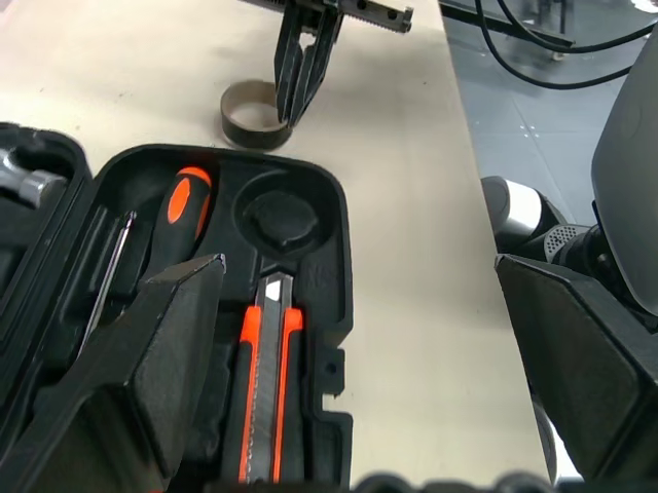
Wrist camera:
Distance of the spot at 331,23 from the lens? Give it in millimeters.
236 mm.
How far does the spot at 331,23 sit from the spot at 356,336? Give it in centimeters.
It's about 18.0 cm.
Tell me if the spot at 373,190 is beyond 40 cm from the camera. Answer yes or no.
no
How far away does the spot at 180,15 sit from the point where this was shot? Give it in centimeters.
Depth: 34.9 cm.
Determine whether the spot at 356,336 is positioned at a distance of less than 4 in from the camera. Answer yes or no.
no
